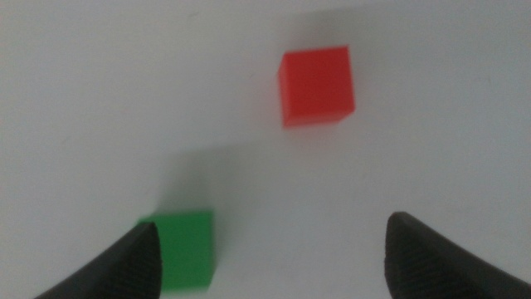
From fingertips to the green cube located at (185, 228), what's the distance in inches? Answer: 6.3
The red cube located at (314, 71) is on the left or the right of the end effector? Answer: right
Is the red cube located at (314, 71) higher or lower than the gripper's aim point in the wrist camera, and by what distance in inches? Answer: 0.9 up
How far away does the red cube located at (314, 71) sit from the point where this was shot in inches? Answer: 10.6
